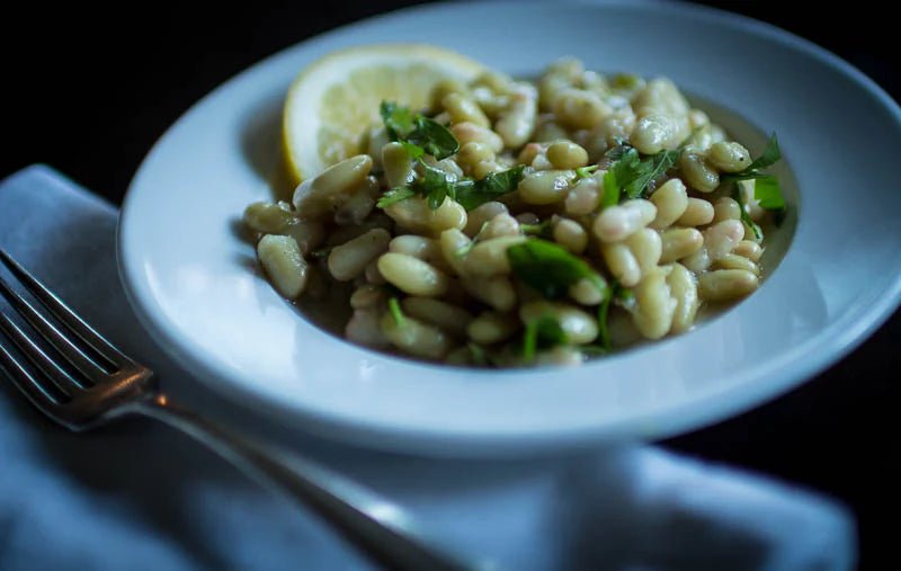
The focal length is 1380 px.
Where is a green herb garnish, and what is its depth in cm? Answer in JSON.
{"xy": [550, 267], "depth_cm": 29.5}
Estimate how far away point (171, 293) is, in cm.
30.7
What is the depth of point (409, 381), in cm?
28.6
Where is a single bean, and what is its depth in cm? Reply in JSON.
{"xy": [412, 275], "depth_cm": 30.4}
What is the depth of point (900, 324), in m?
0.320
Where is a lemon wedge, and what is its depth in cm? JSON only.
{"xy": [358, 98], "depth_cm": 38.1}
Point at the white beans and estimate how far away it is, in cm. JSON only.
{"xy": [523, 207], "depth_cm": 33.0}
